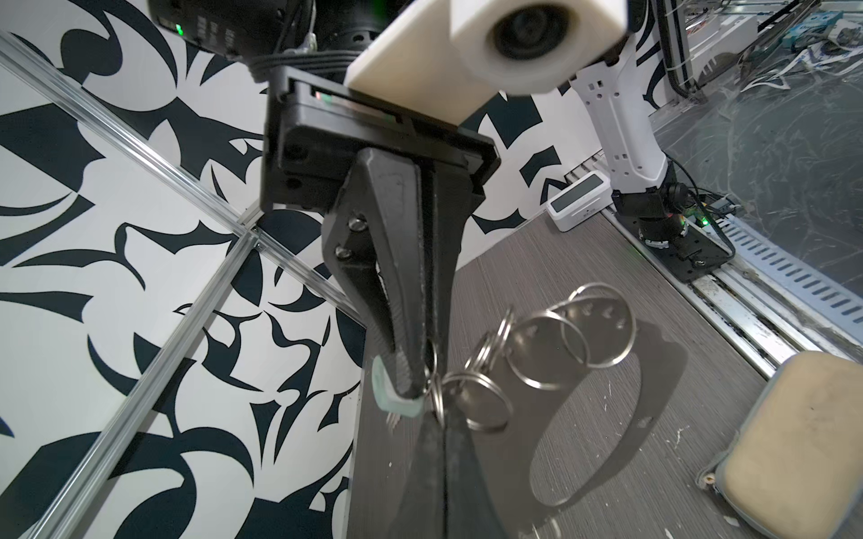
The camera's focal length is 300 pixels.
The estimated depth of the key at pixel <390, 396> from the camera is 5in.
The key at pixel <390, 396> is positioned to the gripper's left.
